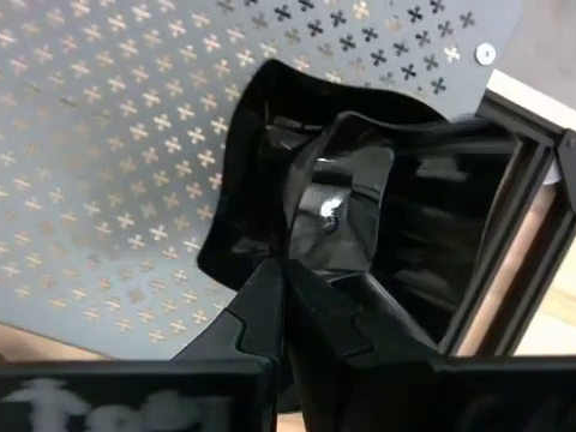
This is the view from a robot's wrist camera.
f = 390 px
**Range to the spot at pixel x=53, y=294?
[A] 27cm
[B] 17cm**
[B] 17cm

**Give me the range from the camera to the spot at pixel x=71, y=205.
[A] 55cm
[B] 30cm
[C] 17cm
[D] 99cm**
[C] 17cm

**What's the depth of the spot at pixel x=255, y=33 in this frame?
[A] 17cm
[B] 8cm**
[A] 17cm

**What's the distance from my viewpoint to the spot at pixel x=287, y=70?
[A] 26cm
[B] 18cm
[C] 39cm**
[B] 18cm

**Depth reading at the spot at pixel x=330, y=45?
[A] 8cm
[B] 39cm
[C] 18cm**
[C] 18cm

